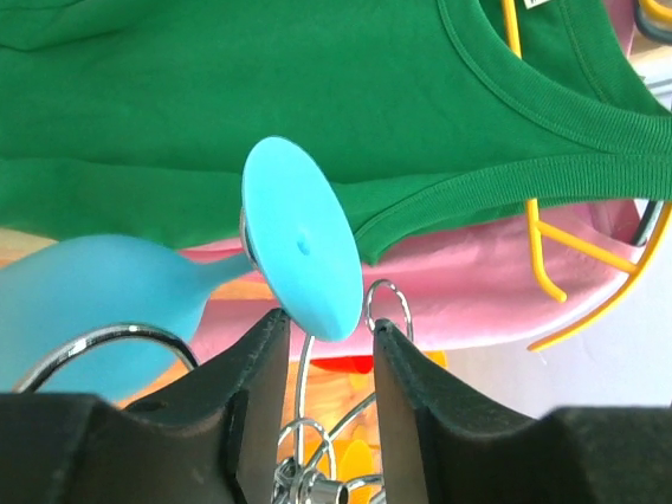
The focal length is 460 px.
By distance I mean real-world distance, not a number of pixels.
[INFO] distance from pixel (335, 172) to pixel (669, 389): 76.1 centimetres.
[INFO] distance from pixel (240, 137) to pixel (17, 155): 17.0 centimetres.
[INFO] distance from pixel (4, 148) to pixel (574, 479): 41.8 centimetres.
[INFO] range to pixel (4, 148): 34.1 centimetres.
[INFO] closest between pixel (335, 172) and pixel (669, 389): Pixel (335, 172).
